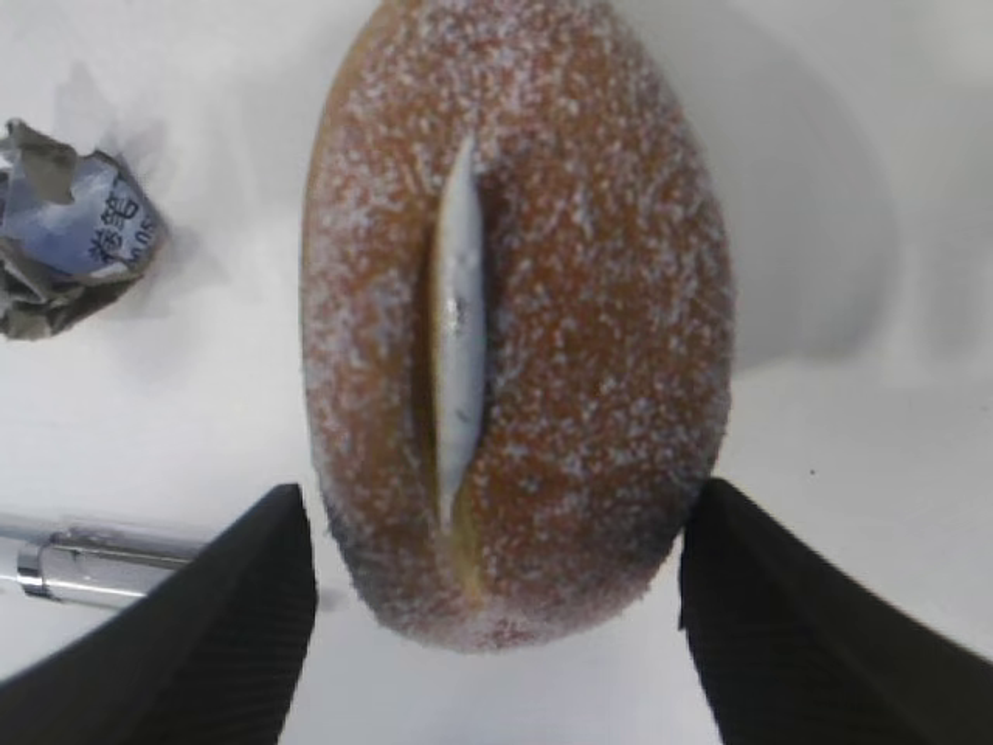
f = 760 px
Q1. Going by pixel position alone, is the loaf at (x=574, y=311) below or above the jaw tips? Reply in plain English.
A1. The loaf at (x=574, y=311) appears above the jaw tips in the photo.

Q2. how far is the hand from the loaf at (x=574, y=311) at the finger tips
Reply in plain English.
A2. The separation between the fingertips and the loaf at (x=574, y=311) measures 4 cm.

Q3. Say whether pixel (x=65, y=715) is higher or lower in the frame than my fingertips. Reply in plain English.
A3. Pixel (x=65, y=715) is lower in the frame.

